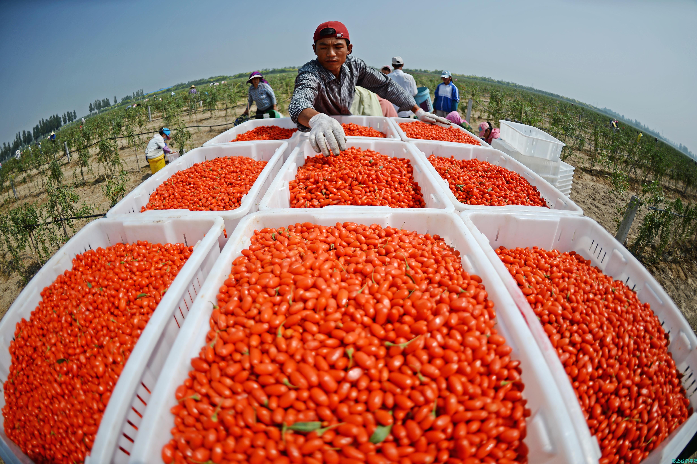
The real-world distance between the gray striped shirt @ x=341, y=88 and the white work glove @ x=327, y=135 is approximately 0.70 m.
